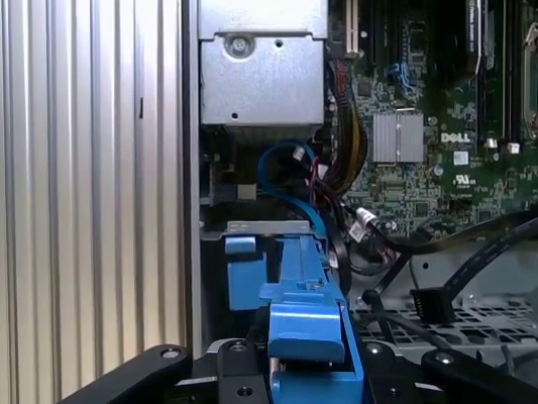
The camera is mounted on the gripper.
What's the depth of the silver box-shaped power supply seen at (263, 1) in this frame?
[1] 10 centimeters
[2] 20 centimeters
[2] 20 centimeters
